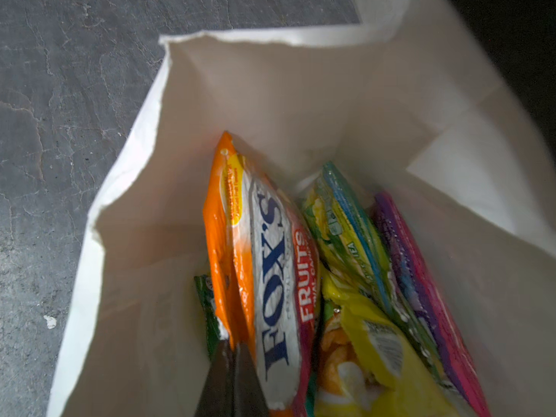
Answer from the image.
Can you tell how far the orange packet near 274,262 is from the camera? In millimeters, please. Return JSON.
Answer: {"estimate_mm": 110}
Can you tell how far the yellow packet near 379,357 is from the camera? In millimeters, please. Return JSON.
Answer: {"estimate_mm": 141}
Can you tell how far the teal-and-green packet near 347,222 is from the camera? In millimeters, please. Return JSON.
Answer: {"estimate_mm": 172}
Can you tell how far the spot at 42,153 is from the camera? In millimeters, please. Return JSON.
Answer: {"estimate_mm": 229}
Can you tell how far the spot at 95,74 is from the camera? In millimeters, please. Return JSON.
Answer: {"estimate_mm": 276}
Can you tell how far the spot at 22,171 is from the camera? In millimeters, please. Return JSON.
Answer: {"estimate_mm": 218}
